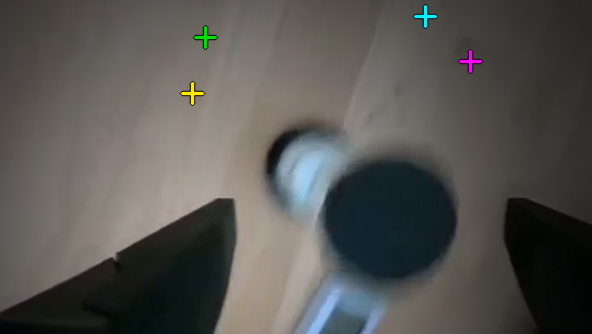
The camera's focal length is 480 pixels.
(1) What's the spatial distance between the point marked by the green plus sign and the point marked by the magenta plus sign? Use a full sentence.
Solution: Measured in 3D, the distance from the point marked by the green plus sign to the point marked by the magenta plus sign is 140 mm.
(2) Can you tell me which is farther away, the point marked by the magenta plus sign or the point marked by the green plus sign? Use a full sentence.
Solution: Between the point marked by the green plus sign and the point marked by the magenta plus sign, the one that lies farther from the camera is the point marked by the magenta plus sign.
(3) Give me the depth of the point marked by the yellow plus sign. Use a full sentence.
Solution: Relative to the camera, the point marked by the yellow plus sign sits at a depth of 221 mm.
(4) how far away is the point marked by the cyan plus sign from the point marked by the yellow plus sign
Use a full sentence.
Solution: The direct distance between the point marked by the yellow plus sign and the point marked by the cyan plus sign works out to 125 mm.
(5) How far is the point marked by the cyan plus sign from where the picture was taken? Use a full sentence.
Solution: The z-distance from the camera to the point marked by the cyan plus sign is 241 mm.
